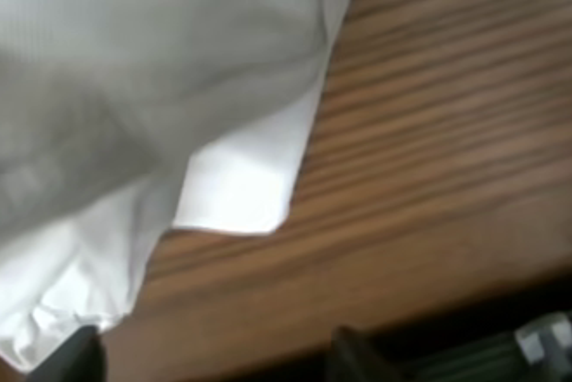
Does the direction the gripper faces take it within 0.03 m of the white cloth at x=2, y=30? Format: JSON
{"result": false}

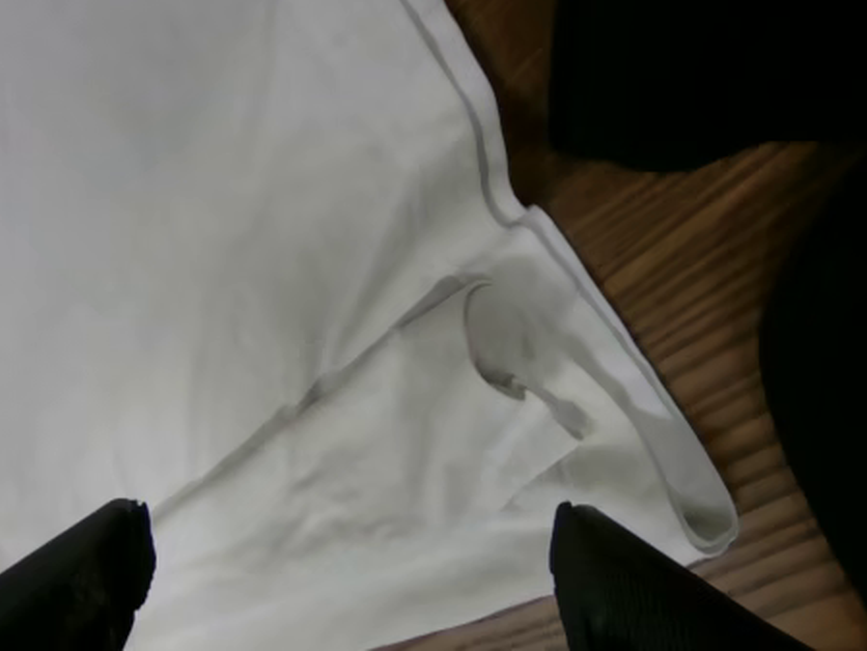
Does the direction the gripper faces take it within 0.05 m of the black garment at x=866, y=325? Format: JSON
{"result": false}

